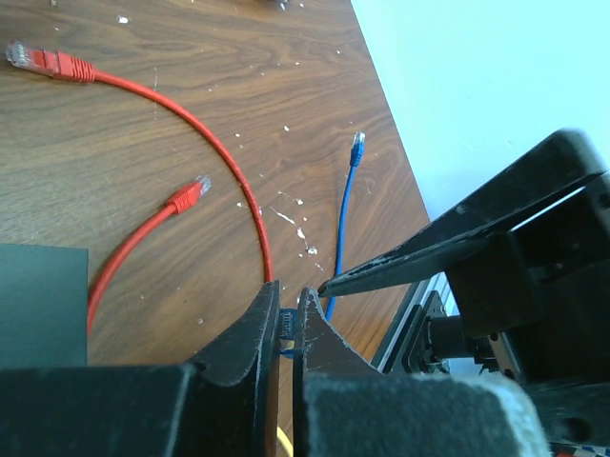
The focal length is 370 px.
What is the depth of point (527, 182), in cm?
14.5
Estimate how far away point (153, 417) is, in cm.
3.0
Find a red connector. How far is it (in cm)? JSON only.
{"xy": [58, 66], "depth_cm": 21.2}
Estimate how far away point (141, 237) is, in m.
0.230
